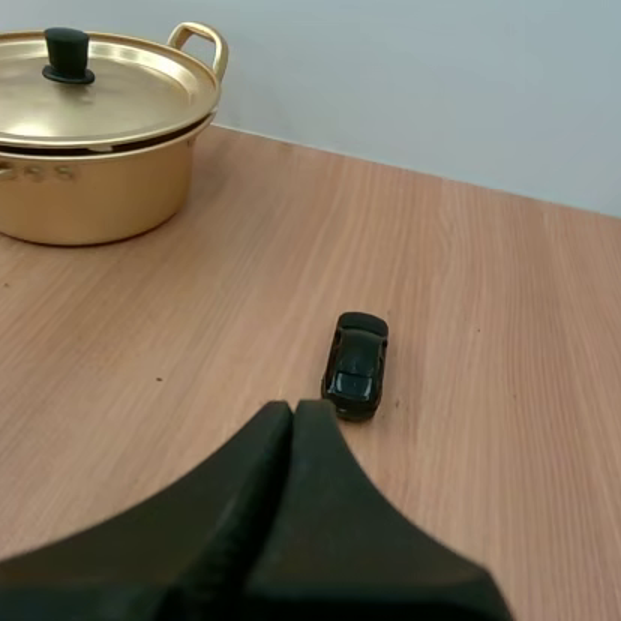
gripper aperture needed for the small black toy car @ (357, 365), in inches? Approx. 1.1 inches
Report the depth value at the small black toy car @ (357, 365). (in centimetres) Approx. 27.0 centimetres
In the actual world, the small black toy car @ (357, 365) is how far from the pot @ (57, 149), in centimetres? Approx. 17.9 centimetres
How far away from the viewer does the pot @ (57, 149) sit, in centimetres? Approx. 28.1 centimetres
